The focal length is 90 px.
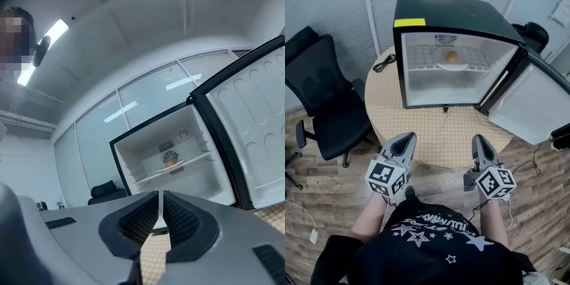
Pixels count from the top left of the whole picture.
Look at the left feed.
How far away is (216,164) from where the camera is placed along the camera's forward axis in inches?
11.27

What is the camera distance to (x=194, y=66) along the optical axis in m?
1.069

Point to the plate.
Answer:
(172,166)

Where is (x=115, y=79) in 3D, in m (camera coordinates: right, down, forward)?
(-0.506, -1.124, 1.537)

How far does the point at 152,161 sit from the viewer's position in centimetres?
56.0

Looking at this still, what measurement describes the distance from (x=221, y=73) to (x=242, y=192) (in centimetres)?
37.2

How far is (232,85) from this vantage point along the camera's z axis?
0.569 ft

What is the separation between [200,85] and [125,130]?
3.755 ft

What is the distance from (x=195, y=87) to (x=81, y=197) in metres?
2.606

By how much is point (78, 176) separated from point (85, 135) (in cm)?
75.2

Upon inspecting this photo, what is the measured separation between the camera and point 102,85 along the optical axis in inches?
64.47

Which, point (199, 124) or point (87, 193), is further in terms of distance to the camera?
point (87, 193)

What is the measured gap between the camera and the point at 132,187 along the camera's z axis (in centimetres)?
38.8

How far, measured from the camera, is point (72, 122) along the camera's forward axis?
1.802 meters

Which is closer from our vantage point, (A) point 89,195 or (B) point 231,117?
(B) point 231,117

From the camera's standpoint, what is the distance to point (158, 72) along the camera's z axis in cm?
126.1

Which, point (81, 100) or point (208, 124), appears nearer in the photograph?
point (208, 124)

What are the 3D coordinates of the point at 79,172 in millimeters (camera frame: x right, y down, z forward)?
(-1172, 521, 1581)
